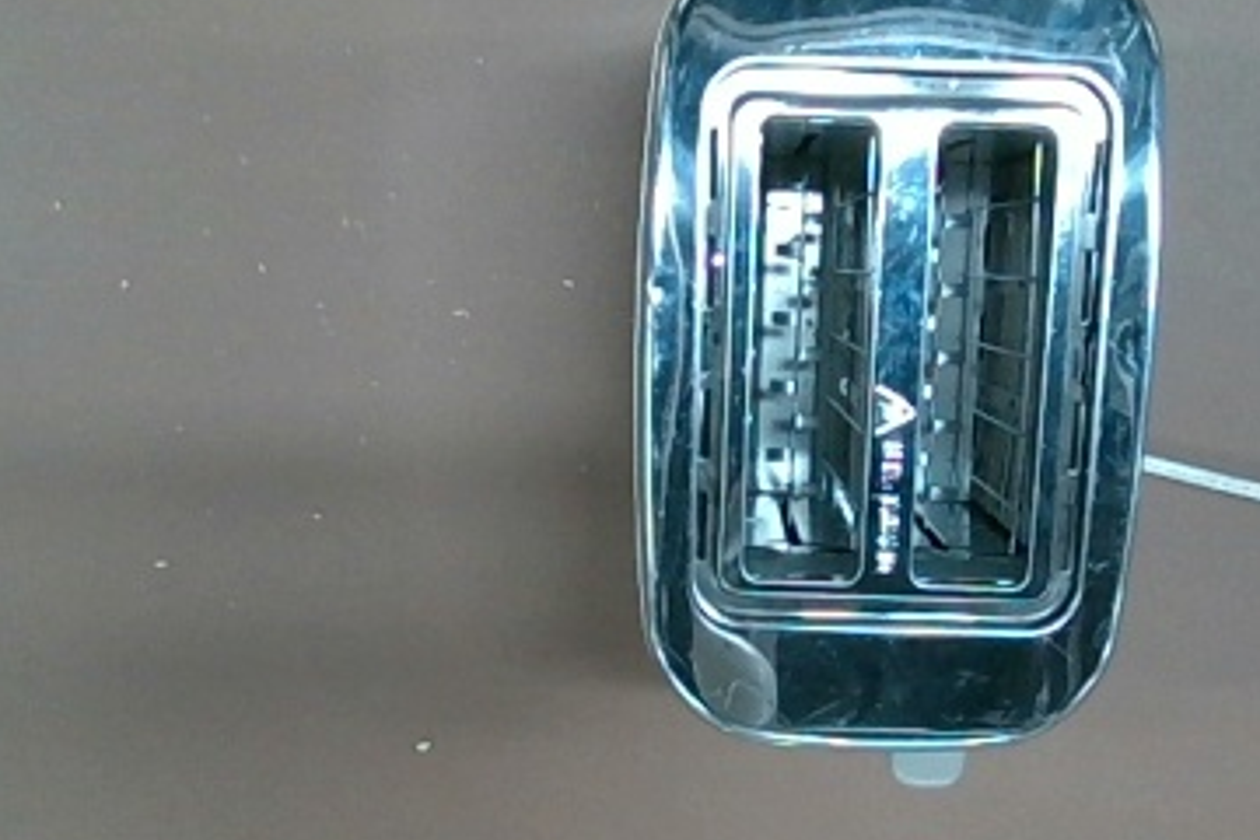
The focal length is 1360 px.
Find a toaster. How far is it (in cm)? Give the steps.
Pixel: (894, 365)
Endpoints: (638, 328), (1152, 350)
Apparent size = √((1152 - 638)² + (350 - 328)²) = 514 px
Actual size ≈ 15.5 cm
Distance from the camera = focal length × actual size / apparent size = 1360 × 15.5 / 514 = 41.0 cm
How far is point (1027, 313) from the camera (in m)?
0.435
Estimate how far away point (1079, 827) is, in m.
0.628
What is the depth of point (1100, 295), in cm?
40.3
